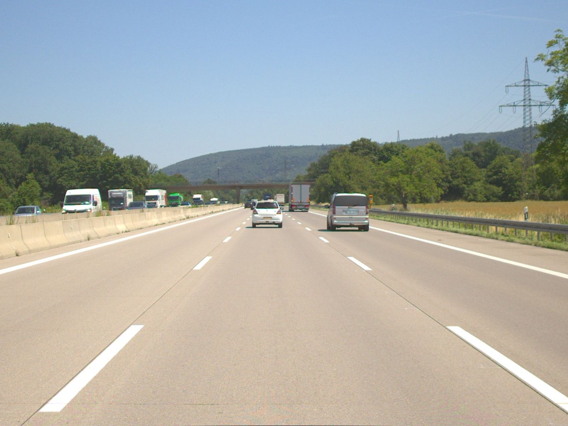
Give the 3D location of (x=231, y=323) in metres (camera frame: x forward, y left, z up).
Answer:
(14.82, 0.64, -1.34)

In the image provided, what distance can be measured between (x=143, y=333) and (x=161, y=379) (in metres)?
3.57

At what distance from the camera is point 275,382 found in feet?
33.2

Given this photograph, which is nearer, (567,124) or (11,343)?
(11,343)

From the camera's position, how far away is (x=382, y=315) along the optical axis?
16.0m

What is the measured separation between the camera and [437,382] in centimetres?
1009

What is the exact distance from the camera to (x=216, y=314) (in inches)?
634

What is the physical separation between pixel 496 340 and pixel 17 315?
20.6ft

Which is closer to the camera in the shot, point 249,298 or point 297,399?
point 297,399

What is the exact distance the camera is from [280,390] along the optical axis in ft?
31.8

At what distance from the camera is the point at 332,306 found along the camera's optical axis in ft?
56.7

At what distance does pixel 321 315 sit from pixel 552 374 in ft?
18.7

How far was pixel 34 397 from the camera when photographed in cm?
926

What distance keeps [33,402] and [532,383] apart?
4.09 m

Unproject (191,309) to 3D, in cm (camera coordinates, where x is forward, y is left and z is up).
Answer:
(1678, 128, -132)

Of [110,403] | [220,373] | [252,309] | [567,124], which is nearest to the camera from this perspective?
[110,403]

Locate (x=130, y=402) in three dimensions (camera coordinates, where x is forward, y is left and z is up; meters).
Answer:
(9.05, 1.14, -1.40)

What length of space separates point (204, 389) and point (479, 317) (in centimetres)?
678

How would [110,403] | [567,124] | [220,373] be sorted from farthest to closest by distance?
1. [567,124]
2. [220,373]
3. [110,403]

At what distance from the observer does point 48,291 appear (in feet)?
64.4

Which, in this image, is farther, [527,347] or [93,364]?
[527,347]

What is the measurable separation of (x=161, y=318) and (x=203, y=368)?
454 centimetres

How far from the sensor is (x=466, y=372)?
1066 cm
